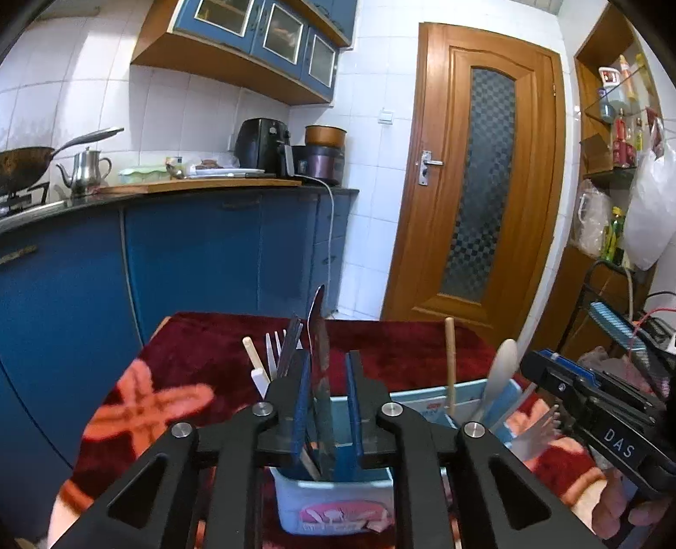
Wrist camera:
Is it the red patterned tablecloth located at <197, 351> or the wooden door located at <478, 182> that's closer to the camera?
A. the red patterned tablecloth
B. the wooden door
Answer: A.
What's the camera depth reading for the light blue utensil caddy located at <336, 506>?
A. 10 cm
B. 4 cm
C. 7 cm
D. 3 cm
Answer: A.
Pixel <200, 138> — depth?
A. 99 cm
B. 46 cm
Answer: A.
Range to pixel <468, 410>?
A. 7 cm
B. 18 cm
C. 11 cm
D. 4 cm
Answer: B.
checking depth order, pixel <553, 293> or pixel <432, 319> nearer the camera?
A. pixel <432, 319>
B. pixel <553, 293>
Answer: B.
